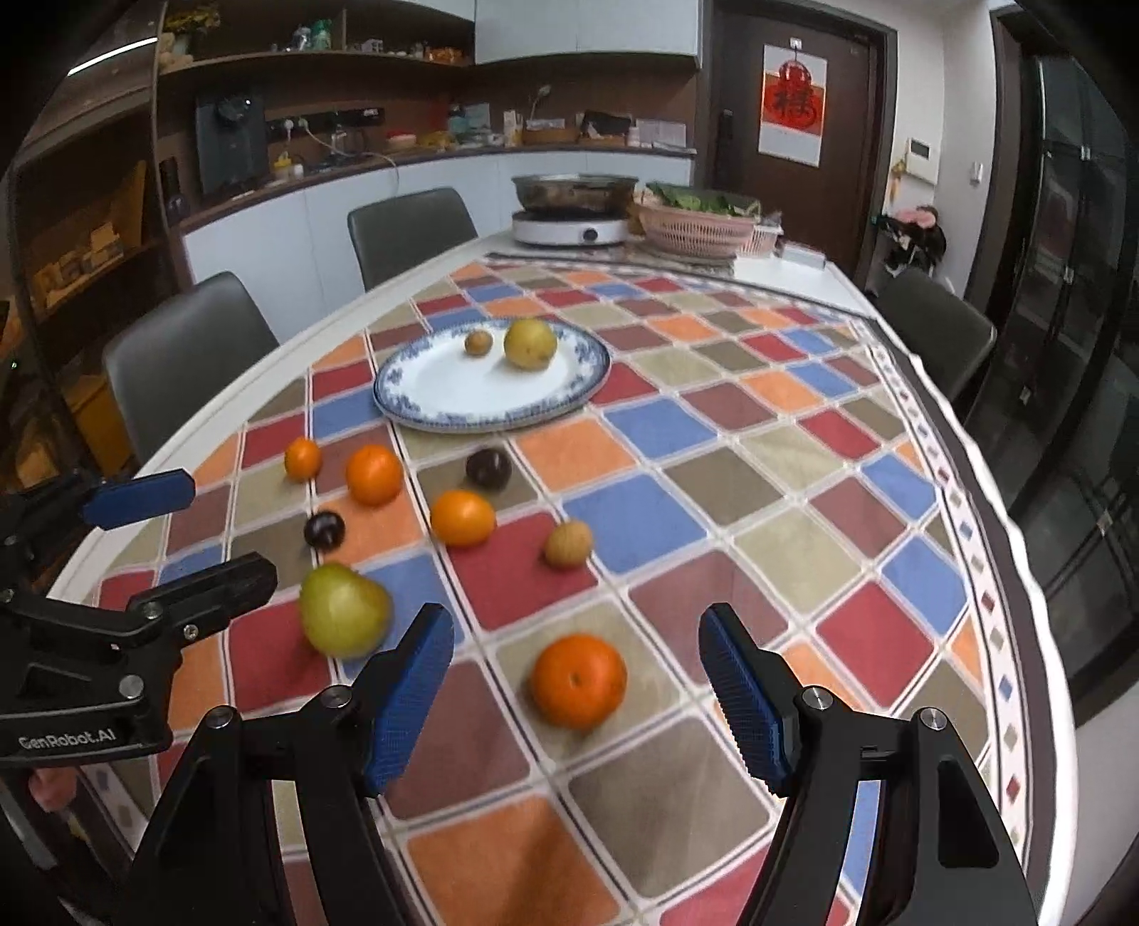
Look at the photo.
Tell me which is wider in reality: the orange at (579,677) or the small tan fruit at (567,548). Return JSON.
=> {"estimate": "orange"}
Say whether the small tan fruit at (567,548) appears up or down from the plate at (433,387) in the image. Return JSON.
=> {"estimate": "down"}
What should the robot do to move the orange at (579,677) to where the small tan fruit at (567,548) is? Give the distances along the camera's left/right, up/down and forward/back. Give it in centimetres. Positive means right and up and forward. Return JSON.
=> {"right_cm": -0.6, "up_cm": 4.4, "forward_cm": 6.6}
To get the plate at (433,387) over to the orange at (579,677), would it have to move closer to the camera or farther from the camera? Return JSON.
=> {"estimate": "closer"}
